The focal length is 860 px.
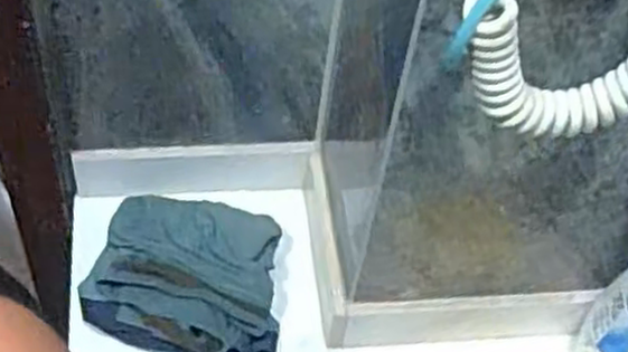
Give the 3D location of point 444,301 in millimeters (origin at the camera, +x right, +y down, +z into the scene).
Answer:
(98, 94, 640)

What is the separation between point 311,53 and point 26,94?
0.221 meters

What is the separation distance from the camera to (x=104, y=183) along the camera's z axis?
72.3 cm

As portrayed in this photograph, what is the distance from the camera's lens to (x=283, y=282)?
687 mm

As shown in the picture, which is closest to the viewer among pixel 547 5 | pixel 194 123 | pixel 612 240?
pixel 547 5

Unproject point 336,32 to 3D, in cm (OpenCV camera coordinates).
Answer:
(1.7, -10.7, 65.6)

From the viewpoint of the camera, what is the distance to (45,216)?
734 millimetres

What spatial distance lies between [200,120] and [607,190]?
0.316 meters

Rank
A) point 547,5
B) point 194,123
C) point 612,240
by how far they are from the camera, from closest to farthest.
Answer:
point 547,5 < point 612,240 < point 194,123

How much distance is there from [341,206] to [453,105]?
0.928 ft

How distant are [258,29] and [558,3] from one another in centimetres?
25.8

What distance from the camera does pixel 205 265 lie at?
2.088 ft

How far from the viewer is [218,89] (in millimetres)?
681

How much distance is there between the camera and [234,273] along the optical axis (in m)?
0.638

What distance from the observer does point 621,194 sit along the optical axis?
57.8cm

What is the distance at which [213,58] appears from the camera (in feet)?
2.168

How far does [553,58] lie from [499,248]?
17.3 cm

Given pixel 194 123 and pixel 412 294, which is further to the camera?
pixel 194 123

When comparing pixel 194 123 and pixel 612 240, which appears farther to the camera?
pixel 194 123

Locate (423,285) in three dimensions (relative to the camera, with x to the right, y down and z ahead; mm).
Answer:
(80, 80, 625)

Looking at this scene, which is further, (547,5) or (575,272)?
(575,272)

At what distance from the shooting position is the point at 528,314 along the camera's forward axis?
657mm

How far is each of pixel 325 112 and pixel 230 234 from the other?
0.131 meters
